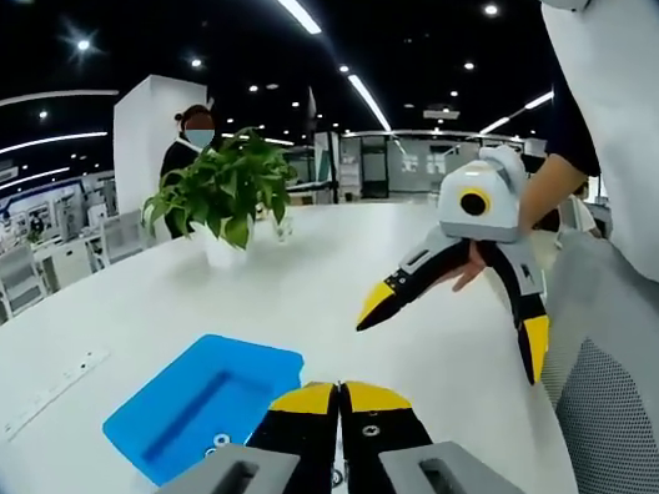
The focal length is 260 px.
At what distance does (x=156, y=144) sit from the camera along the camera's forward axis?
99.03 inches

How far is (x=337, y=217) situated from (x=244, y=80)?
359.3cm

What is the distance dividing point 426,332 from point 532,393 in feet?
0.556

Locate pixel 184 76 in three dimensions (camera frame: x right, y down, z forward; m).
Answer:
(-2.007, -2.383, 2.663)

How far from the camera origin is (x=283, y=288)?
0.498m

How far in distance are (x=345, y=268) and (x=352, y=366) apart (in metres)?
0.321

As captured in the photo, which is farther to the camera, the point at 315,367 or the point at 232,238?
the point at 232,238

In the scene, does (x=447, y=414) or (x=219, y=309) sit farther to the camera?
(x=219, y=309)

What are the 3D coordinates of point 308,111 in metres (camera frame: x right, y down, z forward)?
(-0.159, -1.018, 1.792)

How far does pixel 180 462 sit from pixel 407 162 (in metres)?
6.048

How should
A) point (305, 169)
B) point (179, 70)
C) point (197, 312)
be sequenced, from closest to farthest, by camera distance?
point (197, 312)
point (179, 70)
point (305, 169)

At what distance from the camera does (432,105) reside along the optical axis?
15.707 feet

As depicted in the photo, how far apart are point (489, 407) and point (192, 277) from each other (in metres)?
0.638

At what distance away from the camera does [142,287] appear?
530mm

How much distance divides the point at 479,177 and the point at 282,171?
0.506 meters

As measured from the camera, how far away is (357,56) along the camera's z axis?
3.169 meters

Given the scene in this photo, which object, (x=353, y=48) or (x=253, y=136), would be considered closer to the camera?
(x=253, y=136)

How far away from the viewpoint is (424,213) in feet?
4.132

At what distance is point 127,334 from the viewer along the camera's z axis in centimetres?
32.9

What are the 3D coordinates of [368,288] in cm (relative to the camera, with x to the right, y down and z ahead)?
(7.2, 7.6, 47.6)

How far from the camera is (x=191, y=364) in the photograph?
8.79 inches

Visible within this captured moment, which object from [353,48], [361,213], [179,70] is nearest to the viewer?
[361,213]

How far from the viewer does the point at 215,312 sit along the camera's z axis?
412 mm
